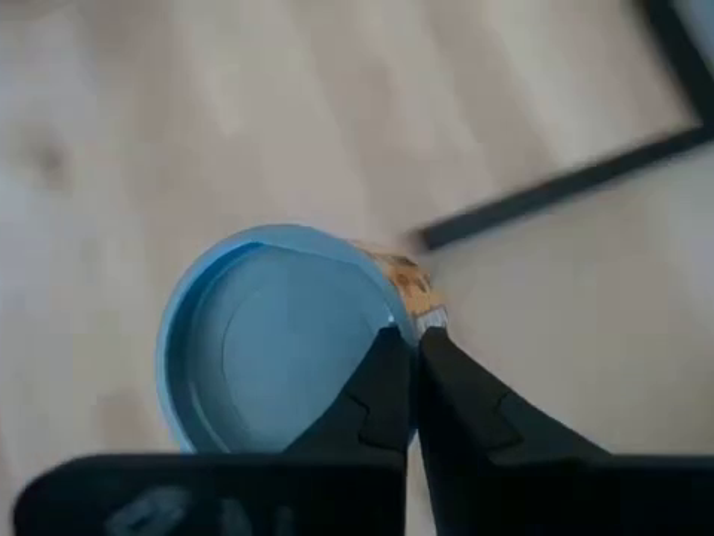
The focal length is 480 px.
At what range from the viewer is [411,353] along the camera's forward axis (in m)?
0.09

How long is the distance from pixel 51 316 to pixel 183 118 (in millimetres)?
209

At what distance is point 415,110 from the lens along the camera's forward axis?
0.38 meters

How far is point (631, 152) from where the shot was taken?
0.596ft

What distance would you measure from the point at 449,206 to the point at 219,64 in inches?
9.16

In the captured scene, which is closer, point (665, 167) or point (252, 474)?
point (252, 474)

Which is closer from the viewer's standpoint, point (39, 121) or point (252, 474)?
point (252, 474)

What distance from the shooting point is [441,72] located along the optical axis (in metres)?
0.38

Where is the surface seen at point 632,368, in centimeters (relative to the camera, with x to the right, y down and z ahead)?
(12.1, 4.4, 21.0)

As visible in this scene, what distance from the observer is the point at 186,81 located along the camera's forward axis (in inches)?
16.39

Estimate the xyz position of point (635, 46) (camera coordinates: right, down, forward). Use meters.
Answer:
(0.207, -0.164, 0.354)

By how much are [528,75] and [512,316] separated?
229 mm

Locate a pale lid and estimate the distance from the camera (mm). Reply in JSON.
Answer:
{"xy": [274, 349], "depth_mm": 120}

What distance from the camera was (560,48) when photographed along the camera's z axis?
14.34 inches

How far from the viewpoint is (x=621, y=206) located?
0.721 ft

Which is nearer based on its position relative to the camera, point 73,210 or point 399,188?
point 399,188

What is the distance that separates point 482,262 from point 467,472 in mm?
177

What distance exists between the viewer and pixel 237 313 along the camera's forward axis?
123 millimetres
